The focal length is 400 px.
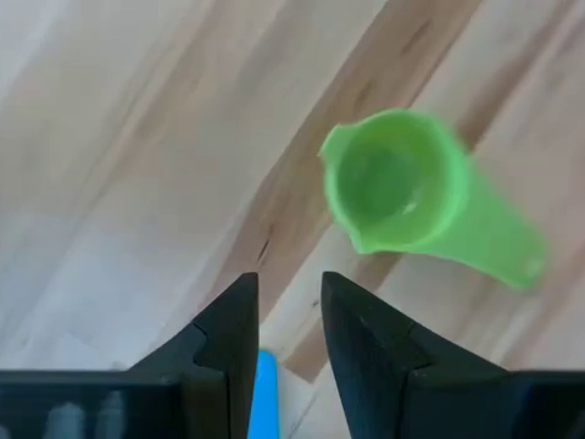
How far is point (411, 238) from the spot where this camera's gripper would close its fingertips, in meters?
0.107

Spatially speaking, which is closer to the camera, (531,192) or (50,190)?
(50,190)

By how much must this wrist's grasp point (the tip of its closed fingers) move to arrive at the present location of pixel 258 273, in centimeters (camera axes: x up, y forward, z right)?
(-1.0, 10.8, -1.9)

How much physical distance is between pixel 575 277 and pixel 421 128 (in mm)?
139

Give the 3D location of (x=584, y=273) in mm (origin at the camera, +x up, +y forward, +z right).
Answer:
(-32, 249, 173)

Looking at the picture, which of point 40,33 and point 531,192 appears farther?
point 531,192

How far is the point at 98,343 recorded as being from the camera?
0.206 meters

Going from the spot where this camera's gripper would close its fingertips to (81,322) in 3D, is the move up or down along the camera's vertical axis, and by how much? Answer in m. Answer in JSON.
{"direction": "down", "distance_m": 0.036}

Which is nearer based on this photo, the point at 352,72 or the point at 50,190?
the point at 50,190

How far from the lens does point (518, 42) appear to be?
0.232 metres

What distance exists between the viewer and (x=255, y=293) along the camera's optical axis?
9.1 centimetres

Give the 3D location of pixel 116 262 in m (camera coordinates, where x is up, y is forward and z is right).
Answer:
(-0.023, 0.204, -0.095)

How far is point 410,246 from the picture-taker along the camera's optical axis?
0.638 ft

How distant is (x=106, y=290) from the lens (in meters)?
0.205

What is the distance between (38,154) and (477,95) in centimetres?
24.1

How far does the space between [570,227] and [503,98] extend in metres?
0.087

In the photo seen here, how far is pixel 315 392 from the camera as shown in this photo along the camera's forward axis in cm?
22.7

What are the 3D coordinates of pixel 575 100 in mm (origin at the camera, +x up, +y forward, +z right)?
(68, 240, 162)

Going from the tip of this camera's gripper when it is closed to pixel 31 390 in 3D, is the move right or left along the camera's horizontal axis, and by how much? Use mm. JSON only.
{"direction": "left", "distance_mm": 24}

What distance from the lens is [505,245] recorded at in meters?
0.227

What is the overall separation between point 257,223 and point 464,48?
0.151 meters

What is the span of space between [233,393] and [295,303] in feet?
0.535

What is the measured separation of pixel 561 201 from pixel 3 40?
0.319 m

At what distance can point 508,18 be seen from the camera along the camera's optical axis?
23.0 centimetres

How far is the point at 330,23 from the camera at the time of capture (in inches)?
8.44
